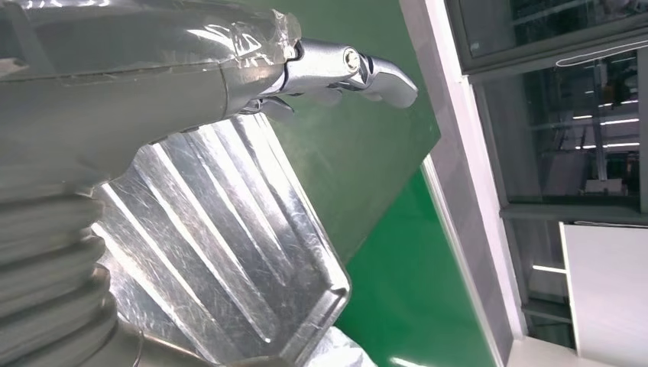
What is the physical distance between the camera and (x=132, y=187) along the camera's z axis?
23.1 centimetres

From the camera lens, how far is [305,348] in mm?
327

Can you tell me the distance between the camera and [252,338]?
11.62 inches

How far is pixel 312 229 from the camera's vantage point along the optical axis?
341 millimetres

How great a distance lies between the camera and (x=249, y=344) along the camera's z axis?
0.959 ft

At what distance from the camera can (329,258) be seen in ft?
1.158
